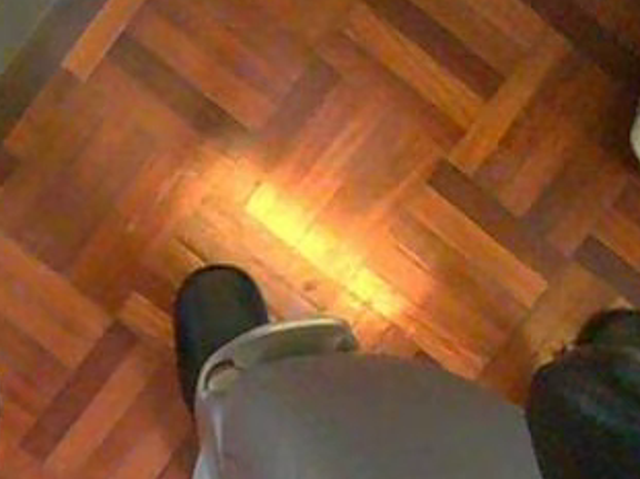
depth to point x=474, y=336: 0.642 metres
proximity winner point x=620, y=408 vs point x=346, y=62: point x=620, y=408
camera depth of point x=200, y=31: 0.617 metres
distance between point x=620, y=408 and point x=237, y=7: 0.573 metres
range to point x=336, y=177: 0.629 metres
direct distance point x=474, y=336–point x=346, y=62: 0.222 metres
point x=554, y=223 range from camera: 0.651 metres
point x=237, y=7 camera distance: 0.621 metres
